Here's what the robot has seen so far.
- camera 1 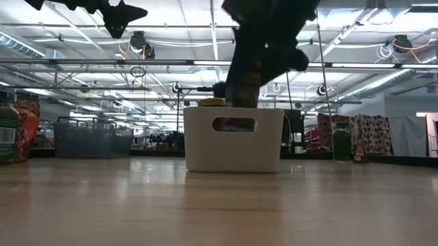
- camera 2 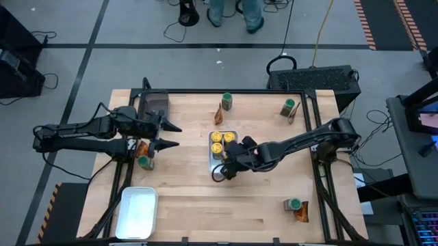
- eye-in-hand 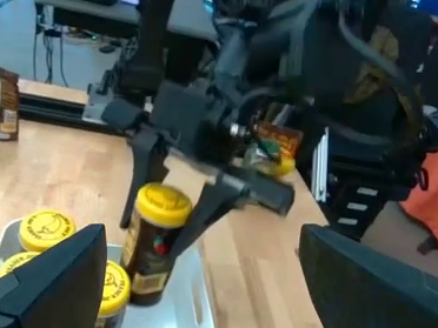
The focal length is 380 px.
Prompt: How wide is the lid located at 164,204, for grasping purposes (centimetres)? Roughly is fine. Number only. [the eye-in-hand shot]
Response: 4

